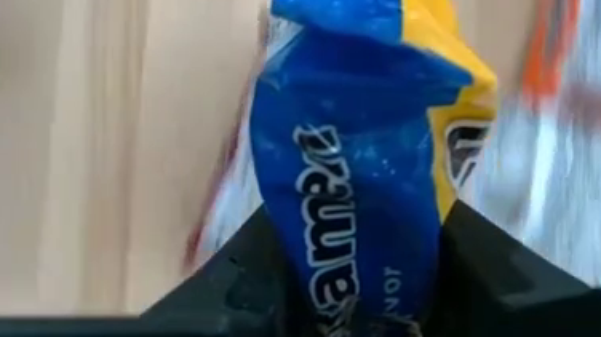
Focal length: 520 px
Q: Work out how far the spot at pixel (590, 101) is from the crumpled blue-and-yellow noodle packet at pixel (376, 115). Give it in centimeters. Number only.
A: 26.1
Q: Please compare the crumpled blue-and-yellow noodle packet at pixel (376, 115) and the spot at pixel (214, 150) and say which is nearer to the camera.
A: crumpled blue-and-yellow noodle packet at pixel (376, 115)
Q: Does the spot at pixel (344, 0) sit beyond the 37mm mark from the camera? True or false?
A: true
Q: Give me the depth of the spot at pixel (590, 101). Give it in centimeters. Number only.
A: 28.0
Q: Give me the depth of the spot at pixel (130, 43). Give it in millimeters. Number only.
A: 278
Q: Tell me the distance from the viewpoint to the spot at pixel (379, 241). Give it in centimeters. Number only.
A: 7.2
